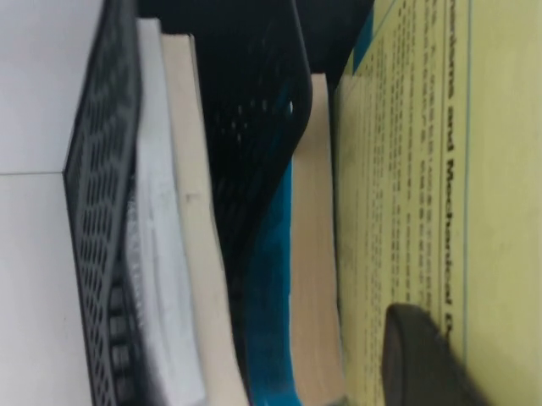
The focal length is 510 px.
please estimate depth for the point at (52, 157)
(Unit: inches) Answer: About 17.5 inches from the camera.
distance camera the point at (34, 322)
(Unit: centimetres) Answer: Its depth is about 41.5 centimetres.
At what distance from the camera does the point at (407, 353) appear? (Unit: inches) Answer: 3.4 inches or so.
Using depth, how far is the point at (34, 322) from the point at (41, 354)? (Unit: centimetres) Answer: Estimated: 2.7 centimetres.
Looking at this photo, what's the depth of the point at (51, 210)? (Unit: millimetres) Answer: That's 456 millimetres.
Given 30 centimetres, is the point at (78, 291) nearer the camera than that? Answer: No.
